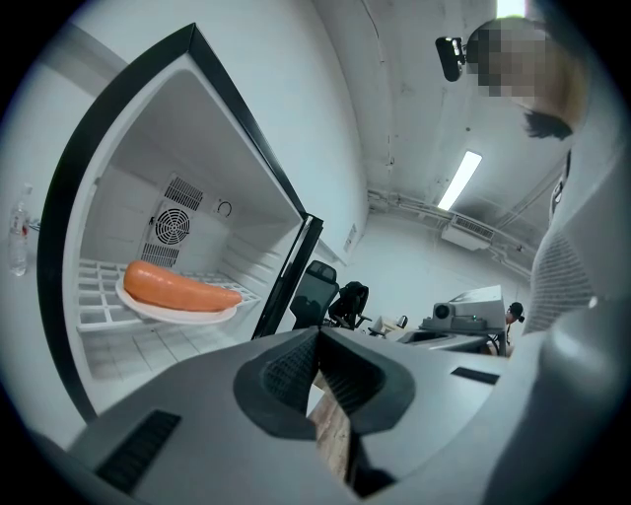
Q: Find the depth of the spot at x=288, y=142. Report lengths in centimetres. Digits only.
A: 96.5
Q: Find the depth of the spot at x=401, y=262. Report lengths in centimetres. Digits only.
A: 309.5
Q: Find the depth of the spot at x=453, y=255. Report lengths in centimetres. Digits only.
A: 271.8
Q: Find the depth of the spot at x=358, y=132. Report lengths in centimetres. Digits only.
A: 171.4
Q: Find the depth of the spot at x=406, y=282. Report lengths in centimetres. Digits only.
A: 295.9
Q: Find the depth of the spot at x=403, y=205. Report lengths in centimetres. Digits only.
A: 283.0
